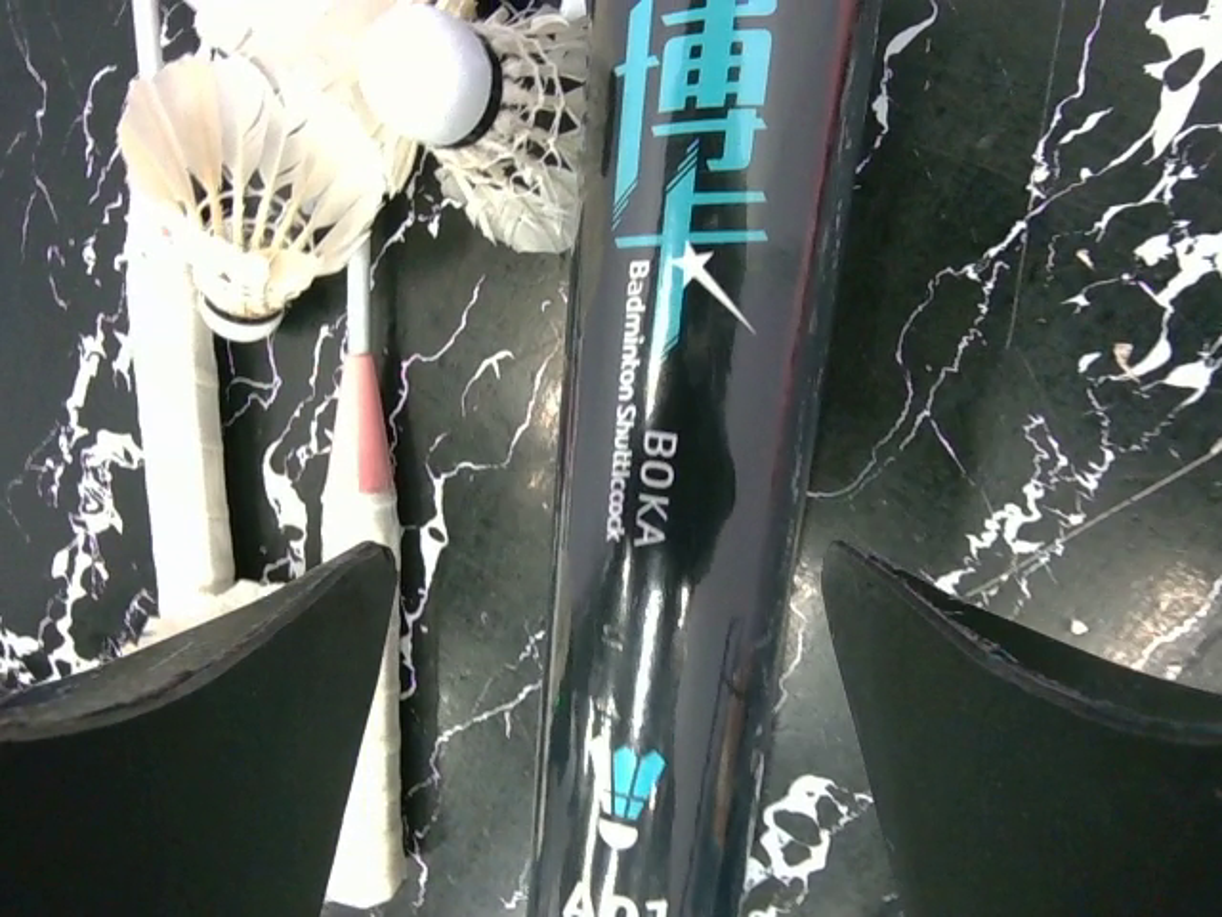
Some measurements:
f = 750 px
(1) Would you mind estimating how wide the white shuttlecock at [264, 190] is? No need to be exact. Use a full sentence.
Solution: The true width of the white shuttlecock at [264, 190] is 0.06 m.
